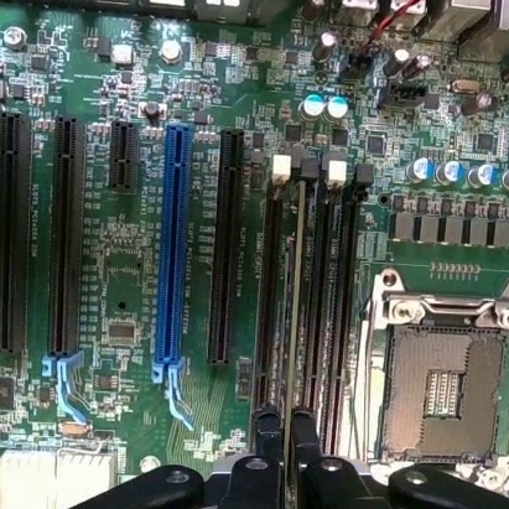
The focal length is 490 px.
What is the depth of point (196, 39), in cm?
18.8
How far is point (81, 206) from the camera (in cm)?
18.7
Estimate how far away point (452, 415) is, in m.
0.207
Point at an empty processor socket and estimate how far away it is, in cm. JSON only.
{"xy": [450, 382], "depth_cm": 20.5}
